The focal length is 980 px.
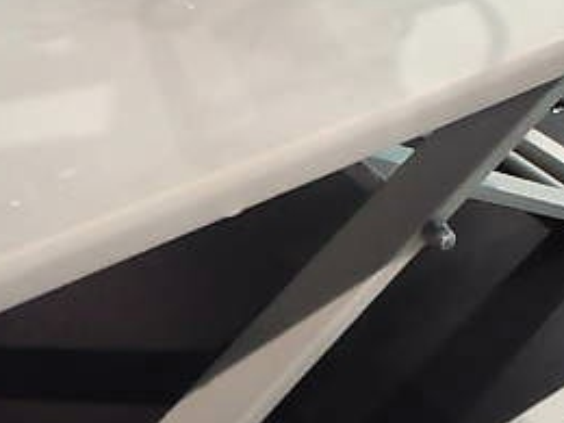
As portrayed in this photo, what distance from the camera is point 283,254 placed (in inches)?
28.31

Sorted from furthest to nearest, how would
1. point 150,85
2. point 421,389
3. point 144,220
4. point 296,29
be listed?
point 421,389, point 296,29, point 150,85, point 144,220

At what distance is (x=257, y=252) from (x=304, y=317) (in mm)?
233

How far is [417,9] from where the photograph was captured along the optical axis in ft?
1.16

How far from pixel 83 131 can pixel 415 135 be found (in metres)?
0.10

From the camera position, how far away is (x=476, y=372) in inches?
25.01

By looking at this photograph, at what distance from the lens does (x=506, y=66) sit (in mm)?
324

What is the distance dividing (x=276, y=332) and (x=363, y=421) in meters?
0.14

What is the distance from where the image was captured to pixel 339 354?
649mm

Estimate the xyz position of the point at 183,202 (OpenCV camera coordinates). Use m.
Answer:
(-0.027, -0.002, 0.272)

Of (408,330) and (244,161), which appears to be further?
(408,330)

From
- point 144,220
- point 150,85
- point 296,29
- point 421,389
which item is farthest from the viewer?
point 421,389

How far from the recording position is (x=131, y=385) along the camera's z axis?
24.71 inches

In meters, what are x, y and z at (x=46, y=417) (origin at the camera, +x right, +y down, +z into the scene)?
(-0.140, 0.122, 0.611)

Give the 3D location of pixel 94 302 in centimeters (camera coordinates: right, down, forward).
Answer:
(-12.8, 6.1, 68.8)

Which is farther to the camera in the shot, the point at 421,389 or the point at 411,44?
the point at 421,389

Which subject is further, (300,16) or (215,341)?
(215,341)

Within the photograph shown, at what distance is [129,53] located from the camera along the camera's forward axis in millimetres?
330

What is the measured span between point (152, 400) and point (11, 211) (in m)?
0.37

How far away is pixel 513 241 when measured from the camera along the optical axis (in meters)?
0.73

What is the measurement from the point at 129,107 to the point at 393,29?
0.10m

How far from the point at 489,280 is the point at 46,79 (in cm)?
45.2

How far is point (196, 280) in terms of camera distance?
0.70 metres
